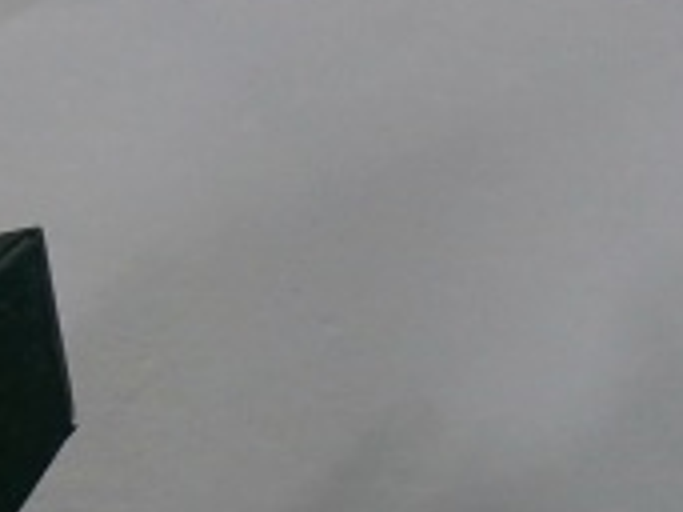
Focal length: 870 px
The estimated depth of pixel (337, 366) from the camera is 14.9 centimetres.
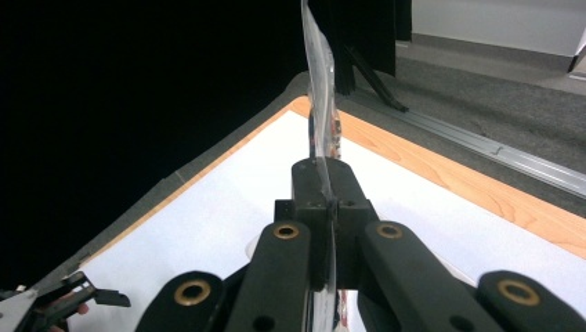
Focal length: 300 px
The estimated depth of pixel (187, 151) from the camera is 143.2 centimetres.
